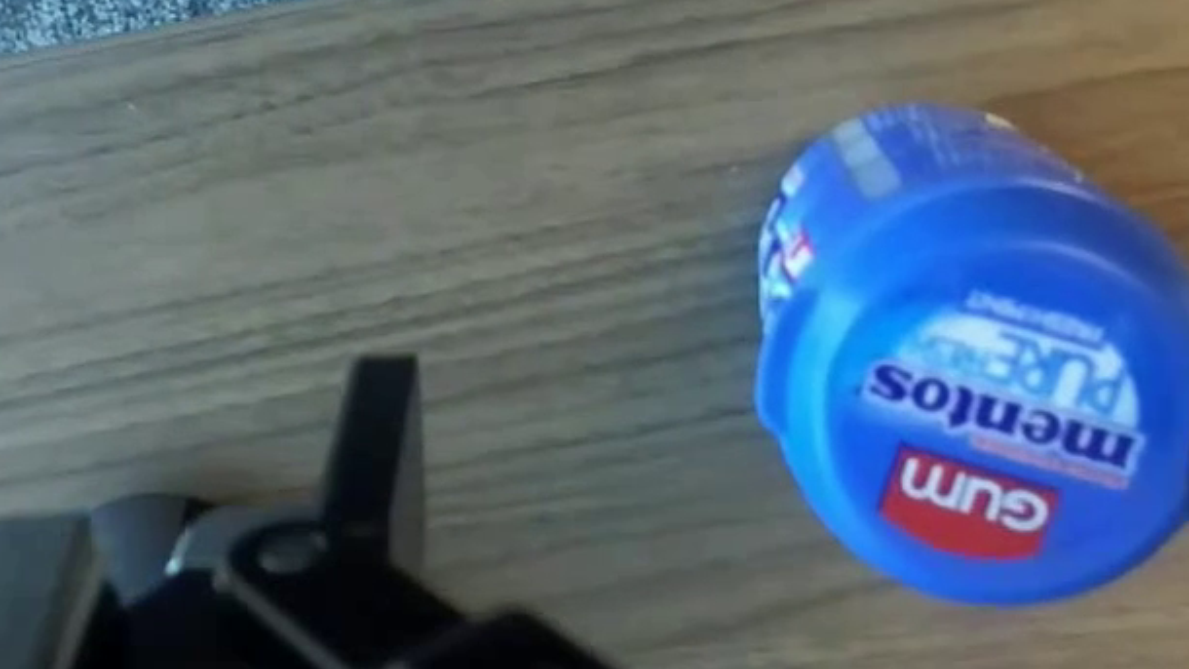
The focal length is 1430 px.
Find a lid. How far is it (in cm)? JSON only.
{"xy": [989, 346], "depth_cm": 17.0}
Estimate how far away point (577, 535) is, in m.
0.294
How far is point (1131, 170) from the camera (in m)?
0.263
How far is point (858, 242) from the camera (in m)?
0.181
